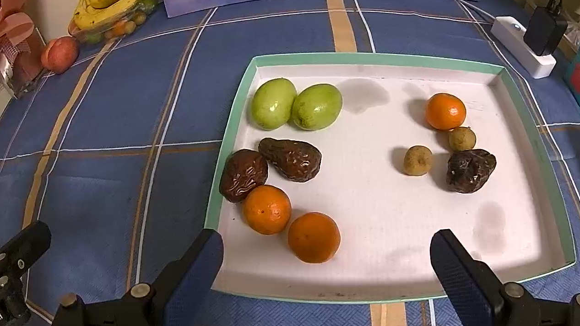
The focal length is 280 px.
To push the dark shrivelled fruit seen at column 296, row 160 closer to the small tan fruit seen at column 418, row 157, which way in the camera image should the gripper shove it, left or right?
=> Right.
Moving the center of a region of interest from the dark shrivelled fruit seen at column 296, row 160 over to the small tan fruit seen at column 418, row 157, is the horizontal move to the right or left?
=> Right.
